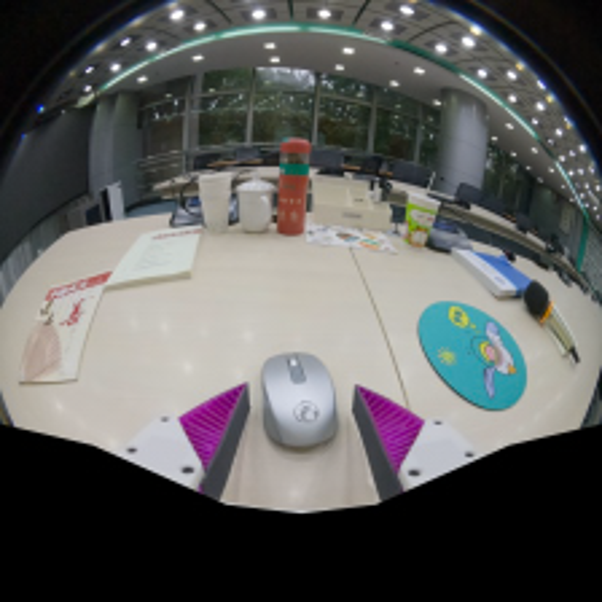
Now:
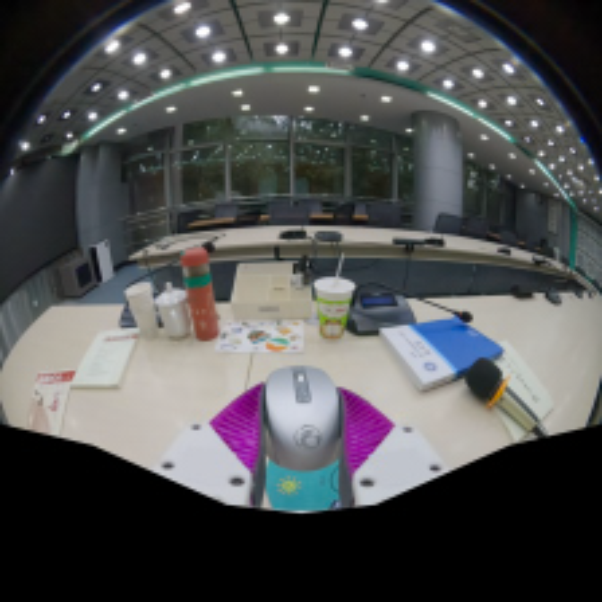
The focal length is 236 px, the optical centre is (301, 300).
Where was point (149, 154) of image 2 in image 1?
[167, 100]
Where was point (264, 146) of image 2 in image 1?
[285, 98]
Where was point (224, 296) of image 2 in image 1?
hidden
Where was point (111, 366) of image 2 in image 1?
[172, 257]
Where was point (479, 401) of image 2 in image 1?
[533, 317]
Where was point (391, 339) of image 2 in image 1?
[464, 256]
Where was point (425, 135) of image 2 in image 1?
[454, 111]
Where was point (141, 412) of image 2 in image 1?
[234, 296]
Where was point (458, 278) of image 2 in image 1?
hidden
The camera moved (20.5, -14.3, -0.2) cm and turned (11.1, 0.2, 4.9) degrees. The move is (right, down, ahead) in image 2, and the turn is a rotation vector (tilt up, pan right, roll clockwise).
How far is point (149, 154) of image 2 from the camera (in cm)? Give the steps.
In image 1: (167, 100)
Lens distortion: too large to triangulate
Depth ≈ 360.5 cm
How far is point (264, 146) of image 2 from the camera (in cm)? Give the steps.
In image 1: (285, 98)
Lens distortion: too large to triangulate
Depth ≈ 430.2 cm
